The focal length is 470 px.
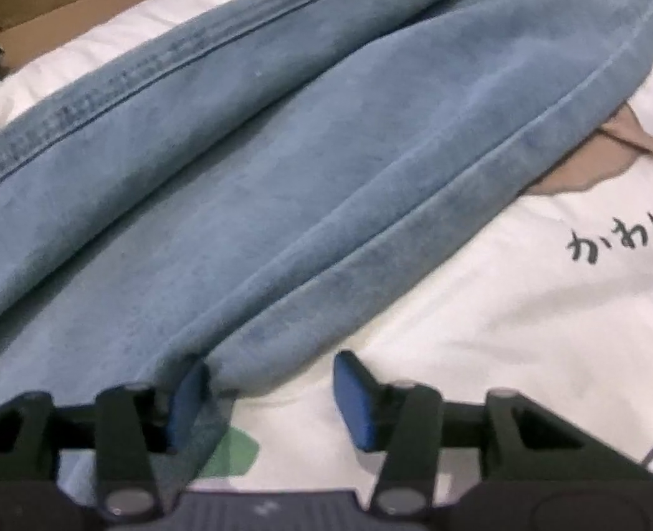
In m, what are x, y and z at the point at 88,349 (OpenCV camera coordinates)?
(-0.087, 0.032, 0.154)

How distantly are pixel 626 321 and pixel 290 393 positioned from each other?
0.128 meters

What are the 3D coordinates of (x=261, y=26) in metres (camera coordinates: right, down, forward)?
(-0.027, -0.106, 0.187)

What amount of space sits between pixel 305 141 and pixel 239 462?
125 millimetres

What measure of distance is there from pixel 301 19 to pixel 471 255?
130 millimetres

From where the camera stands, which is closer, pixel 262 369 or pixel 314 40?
pixel 262 369

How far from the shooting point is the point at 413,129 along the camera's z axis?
18.9 centimetres

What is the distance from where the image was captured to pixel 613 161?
18.1 centimetres

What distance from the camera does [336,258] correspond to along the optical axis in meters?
0.155

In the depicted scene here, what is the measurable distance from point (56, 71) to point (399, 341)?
0.283 m

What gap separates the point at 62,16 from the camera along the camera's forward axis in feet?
1.060

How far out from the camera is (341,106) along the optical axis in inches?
7.54

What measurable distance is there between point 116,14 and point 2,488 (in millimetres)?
391

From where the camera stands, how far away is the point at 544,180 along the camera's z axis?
17.9 centimetres

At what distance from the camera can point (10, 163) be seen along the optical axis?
0.494 ft

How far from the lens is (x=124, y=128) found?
0.167 metres

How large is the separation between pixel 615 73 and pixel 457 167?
125 millimetres

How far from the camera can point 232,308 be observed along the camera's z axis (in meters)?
0.146

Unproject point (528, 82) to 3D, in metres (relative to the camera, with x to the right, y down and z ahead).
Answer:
(0.094, -0.082, 0.187)

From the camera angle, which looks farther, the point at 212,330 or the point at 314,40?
the point at 314,40
